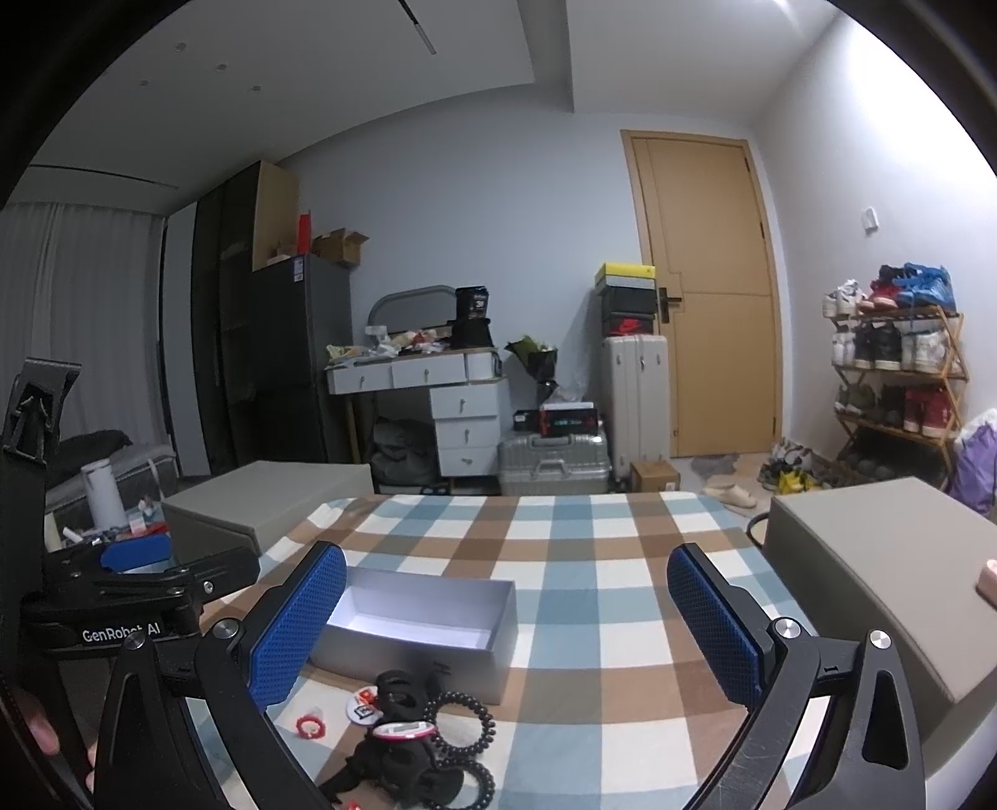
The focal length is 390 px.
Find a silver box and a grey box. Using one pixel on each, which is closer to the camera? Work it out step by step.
Silver box: pixel (569, 465), depth ≈ 157.9 cm
Grey box: pixel (392, 620), depth ≈ 35.8 cm
Compare the depths: 35.8 < 157.9
Closer to the camera: grey box
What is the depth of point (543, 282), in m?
2.097
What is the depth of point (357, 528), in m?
0.595
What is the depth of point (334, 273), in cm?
208.6
